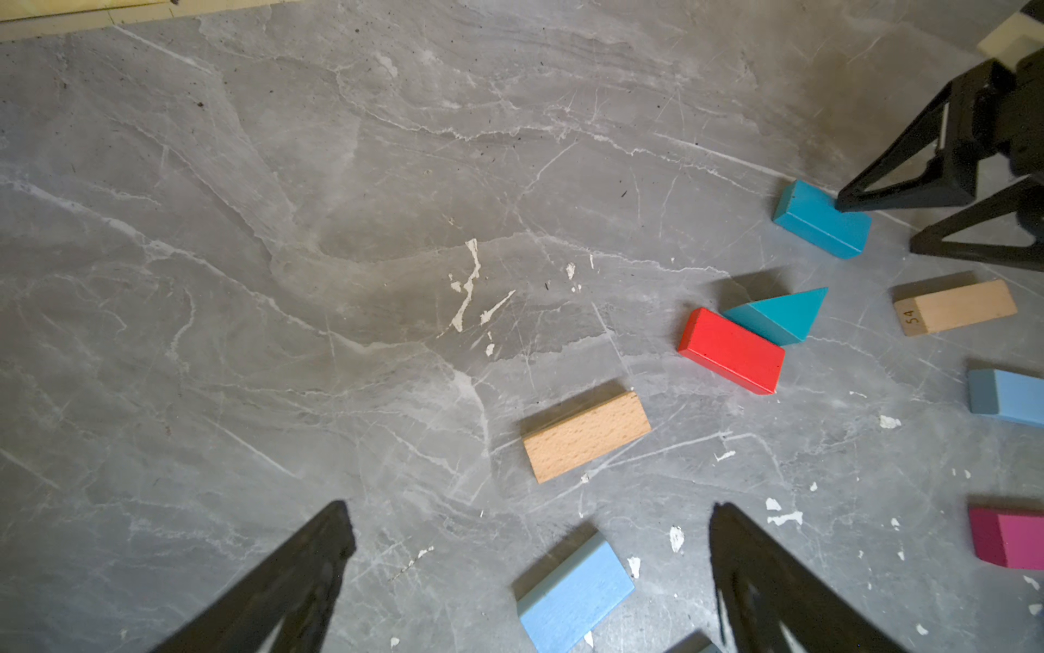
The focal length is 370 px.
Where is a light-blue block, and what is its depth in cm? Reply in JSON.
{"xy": [585, 588], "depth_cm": 19.5}
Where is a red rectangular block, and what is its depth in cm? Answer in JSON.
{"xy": [734, 352], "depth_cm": 22.9}
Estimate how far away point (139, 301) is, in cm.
22.2
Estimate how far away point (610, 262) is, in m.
0.253
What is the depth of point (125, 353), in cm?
21.5
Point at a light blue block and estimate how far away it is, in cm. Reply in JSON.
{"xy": [781, 318], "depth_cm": 22.1}
